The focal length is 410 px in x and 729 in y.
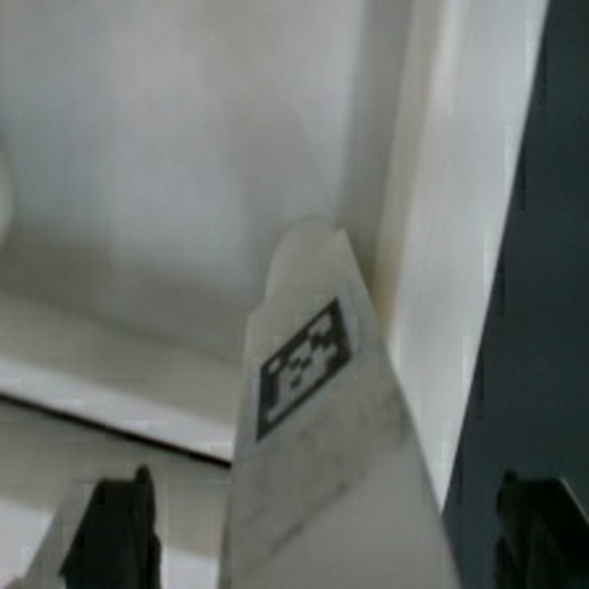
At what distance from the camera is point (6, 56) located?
0.130 metres

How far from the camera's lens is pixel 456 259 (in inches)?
4.78

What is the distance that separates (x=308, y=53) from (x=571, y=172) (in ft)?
0.313

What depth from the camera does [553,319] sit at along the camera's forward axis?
0.509 feet

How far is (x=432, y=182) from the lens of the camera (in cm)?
11.9

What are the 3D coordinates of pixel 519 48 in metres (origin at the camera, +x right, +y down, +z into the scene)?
(0.060, -0.037, 0.113)

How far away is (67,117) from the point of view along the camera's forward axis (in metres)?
0.134

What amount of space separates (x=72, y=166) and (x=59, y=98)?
0.49 inches

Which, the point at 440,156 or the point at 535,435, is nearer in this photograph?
the point at 440,156

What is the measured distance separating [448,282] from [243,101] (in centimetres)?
7.2

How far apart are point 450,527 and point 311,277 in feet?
0.325

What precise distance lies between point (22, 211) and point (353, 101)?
111 millimetres

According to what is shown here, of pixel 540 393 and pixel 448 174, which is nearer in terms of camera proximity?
pixel 448 174

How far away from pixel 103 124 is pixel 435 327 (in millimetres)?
110

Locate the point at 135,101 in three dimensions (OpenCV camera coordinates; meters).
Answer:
(-0.053, -0.034, 0.134)

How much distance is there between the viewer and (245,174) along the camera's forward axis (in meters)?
0.140

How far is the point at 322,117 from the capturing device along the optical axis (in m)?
0.138

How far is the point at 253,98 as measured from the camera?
0.136 meters

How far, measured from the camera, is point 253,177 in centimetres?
14.0

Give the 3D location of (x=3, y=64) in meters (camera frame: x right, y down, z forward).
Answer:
(-0.093, -0.040, 0.130)
